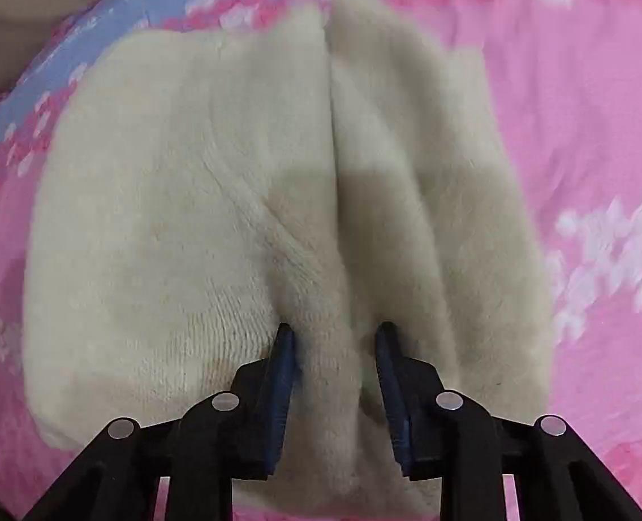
The spot at pixel (207,164): less than 0.3 m from camera? Yes.
Find the small cream knit garment and give the pixel. (241,221)
Distance of the spot at pixel (281,237) relative to the spot at pixel (149,297) in m? 0.066 m.
